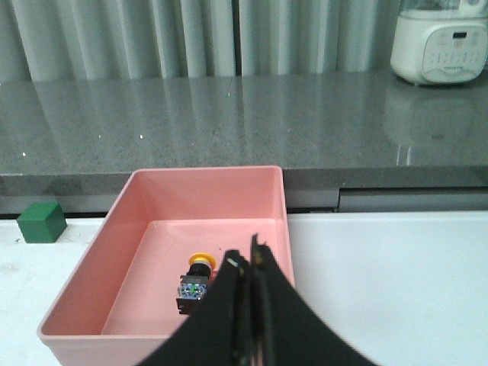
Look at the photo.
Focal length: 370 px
[request] If you stood in front of the camera facing into its lens, which hand would be on the side of the pink bin at (114, 312): left or right?
[reply] right
[request] To make the centring error on the pink bin at (114, 312) worse, should the camera be rotated right or left?
[reply] right
